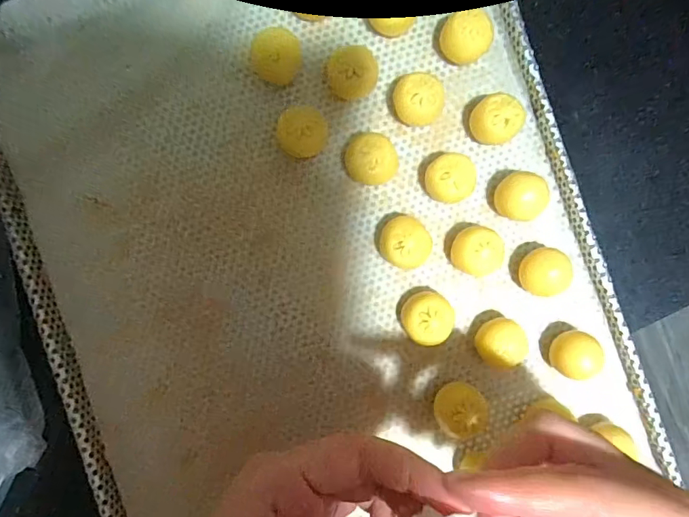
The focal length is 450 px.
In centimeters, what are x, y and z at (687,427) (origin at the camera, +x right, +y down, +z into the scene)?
(83.1, 40.8, 108.3)

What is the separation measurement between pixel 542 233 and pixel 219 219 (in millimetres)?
192

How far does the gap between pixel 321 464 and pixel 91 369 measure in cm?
16.3

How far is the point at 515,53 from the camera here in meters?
0.264

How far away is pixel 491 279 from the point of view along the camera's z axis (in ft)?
0.873

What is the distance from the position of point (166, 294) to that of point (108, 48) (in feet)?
0.473

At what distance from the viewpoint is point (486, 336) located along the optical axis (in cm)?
24.6

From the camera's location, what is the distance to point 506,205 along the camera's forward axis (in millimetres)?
254

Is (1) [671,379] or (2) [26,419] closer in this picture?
(2) [26,419]

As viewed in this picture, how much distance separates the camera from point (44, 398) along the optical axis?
259mm

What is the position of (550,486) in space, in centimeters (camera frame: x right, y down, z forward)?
(6.6, 7.3, 14.3)

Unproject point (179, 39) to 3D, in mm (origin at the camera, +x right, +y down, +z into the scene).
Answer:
(-96, -127, 260)

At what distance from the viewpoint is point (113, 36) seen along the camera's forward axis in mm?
255

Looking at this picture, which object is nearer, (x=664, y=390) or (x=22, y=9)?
(x=22, y=9)

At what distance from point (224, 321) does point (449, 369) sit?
0.135 meters

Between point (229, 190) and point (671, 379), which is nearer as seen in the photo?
point (229, 190)

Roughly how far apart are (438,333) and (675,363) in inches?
45.23

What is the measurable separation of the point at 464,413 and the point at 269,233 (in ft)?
0.483

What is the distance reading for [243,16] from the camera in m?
0.261

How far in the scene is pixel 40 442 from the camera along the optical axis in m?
0.253

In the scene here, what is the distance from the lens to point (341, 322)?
0.855 ft
